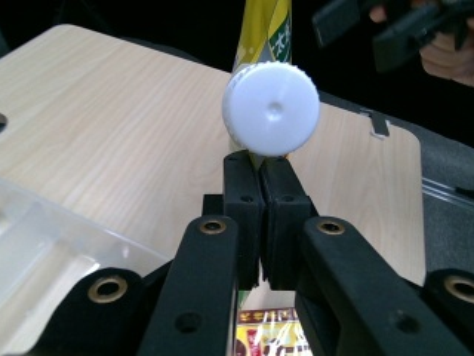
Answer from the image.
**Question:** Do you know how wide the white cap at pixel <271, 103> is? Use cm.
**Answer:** The estimated width of the white cap at pixel <271, 103> is 2.6 cm.

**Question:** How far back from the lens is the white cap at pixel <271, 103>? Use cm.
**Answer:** From the viewpoint of this photo, the white cap at pixel <271, 103> is 8.7 cm away.

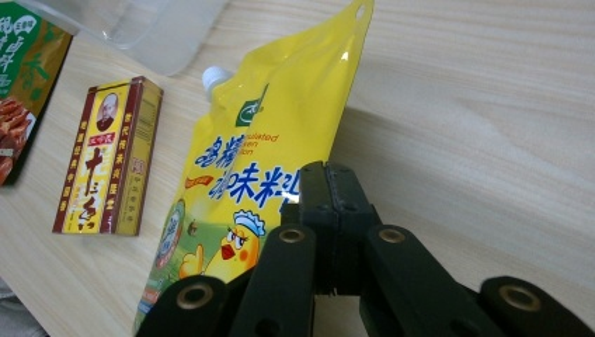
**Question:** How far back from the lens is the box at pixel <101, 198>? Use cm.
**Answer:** From the viewpoint of this photo, the box at pixel <101, 198> is 21.1 cm away.

